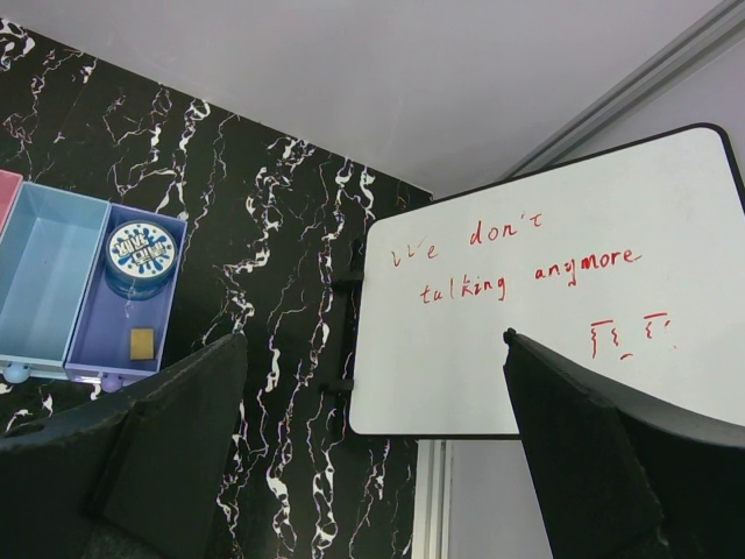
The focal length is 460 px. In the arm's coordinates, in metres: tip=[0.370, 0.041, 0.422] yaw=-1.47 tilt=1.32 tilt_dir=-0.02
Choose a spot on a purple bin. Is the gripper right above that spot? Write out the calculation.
Purple bin: at (99, 349)
Where the gripper would land: (207, 445)
Offset right in the picture ≈ -0.120 m
Offset up in the picture ≈ 0.087 m
Picture right, in the arm's axes = (cos(yaw), sin(yaw)) = (cos(-1.47), sin(-1.47)) = (0.101, -0.995)
Picture up, in the arm's axes = (-sin(yaw), cos(yaw)) = (0.995, 0.101)
Move = offset right · picture right + offset up · picture up = -0.120 · (0.101, -0.995) + 0.087 · (0.995, 0.101) = (0.074, 0.128) m
Goal = tip + move = (0.370, 0.041) + (0.074, 0.128) = (0.444, 0.169) m
Length of the move = √(0.074² + 0.128²) = 0.148 m
Lined up (within 0.02 m)? 0.148 ≥ 0.02, so no
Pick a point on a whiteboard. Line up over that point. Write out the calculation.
Whiteboard: at (653, 206)
Where the gripper would land: (207, 445)
Offset right in the picture ≈ 0.337 m
Offset up in the picture ≈ 0.202 m
Picture right, in the arm's axes = (cos(yaw), sin(yaw)) = (cos(-1.47), sin(-1.47)) = (0.101, -0.995)
Picture up, in the arm's axes = (-sin(yaw), cos(yaw)) = (0.995, 0.101)
Move = offset right · picture right + offset up · picture up = 0.337 · (0.101, -0.995) + 0.202 · (0.995, 0.101) = (0.235, -0.315) m
Goal = tip + move = (0.370, 0.041) + (0.235, -0.315) = (0.605, -0.274) m
Length of the move = √(0.235² + (-0.315)²) = 0.393 m
Lined up already (within 0.02 m)? 0.393 ≥ 0.02, so no
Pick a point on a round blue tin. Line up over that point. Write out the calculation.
Round blue tin: at (141, 249)
Where the gripper would land: (207, 445)
Offset right in the picture ≈ -0.098 m
Offset up in the picture ≈ 0.174 m
Picture right, in the arm's axes = (cos(yaw), sin(yaw)) = (cos(-1.47), sin(-1.47)) = (0.101, -0.995)
Picture up, in the arm's axes = (-sin(yaw), cos(yaw)) = (0.995, 0.101)
Move = offset right · picture right + offset up · picture up = -0.098 · (0.101, -0.995) + 0.174 · (0.995, 0.101) = (0.163, 0.115) m
Goal = tip + move = (0.370, 0.041) + (0.163, 0.115) = (0.533, 0.156) m
Length of the move = √(0.163² + 0.115²) = 0.199 m
Lined up already (within 0.02 m)? 0.199 ≥ 0.02, so no
